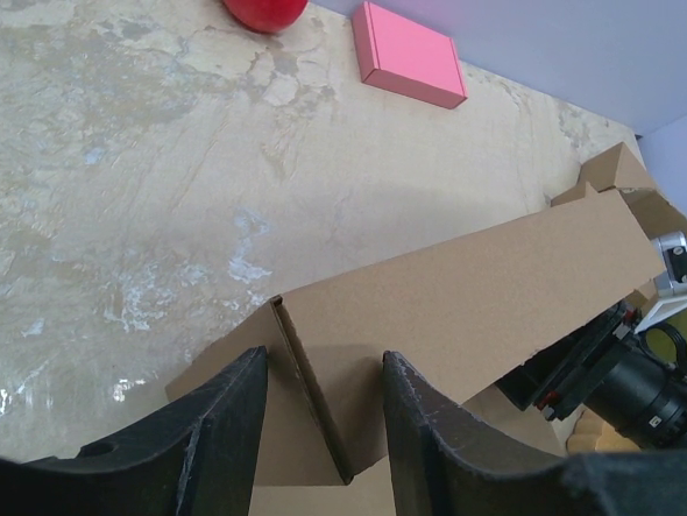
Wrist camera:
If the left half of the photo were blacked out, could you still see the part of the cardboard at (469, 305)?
yes
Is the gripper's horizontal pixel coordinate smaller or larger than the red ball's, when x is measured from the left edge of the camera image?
larger
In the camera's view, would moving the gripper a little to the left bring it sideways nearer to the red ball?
yes
